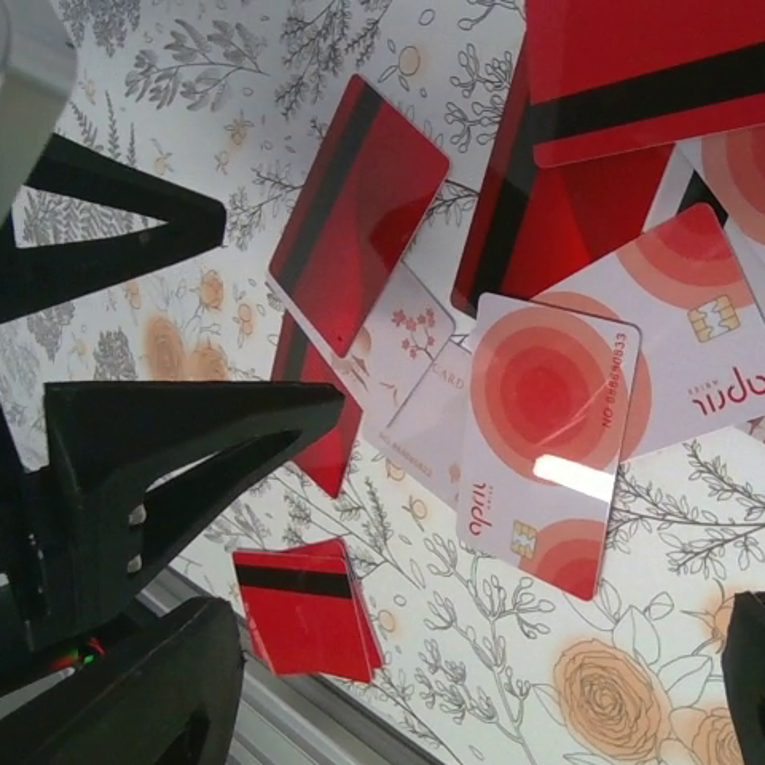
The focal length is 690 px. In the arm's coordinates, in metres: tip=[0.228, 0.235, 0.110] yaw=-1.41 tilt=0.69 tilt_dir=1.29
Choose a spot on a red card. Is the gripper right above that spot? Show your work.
Red card: pixel (376, 174)
Spot straight below the gripper: (735, 464)
Offset right in the picture ~ -0.122 m
Offset up in the picture ~ 0.084 m
Picture right, in the arm's axes = (cos(yaw), sin(yaw)) = (cos(-1.41), sin(-1.41)) = (0.160, -0.987)
Picture up, in the arm's axes = (-sin(yaw), cos(yaw)) = (0.987, 0.160)
Move = offset right * picture right + offset up * picture up = -0.122 * (0.160, -0.987) + 0.084 * (0.987, 0.160) = (0.063, 0.134) m
New position = tip + move = (0.228, 0.235) + (0.063, 0.134) = (0.291, 0.369) m
Length of the move = sqrt(0.063**2 + 0.134**2) = 0.148 m
Lined up (within 0.02 m)? 0.148 >= 0.02, so no
